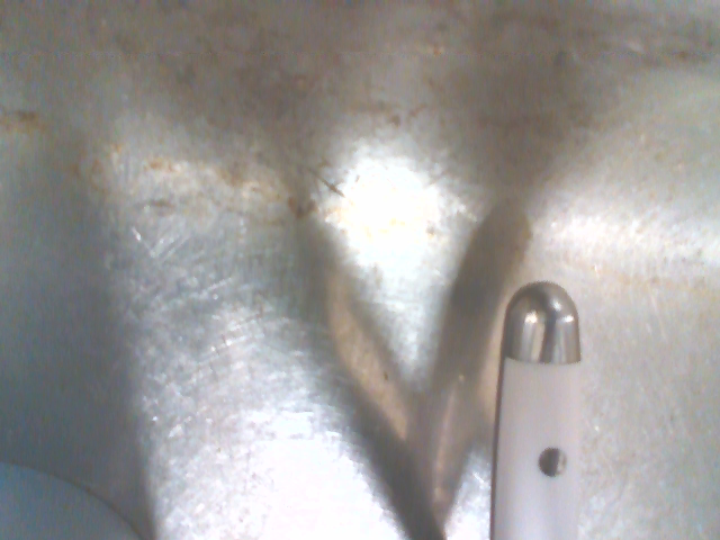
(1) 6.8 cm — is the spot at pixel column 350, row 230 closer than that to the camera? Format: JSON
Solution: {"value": false}
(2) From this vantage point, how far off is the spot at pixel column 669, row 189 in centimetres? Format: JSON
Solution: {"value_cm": 12.6}
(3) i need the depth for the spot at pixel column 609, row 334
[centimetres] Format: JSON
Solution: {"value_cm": 12.9}
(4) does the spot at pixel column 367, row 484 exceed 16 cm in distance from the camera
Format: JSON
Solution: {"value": false}
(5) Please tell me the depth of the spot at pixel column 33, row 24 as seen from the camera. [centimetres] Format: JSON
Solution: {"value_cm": 10.4}
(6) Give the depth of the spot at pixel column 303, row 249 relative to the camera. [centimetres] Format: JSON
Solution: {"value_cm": 11.8}
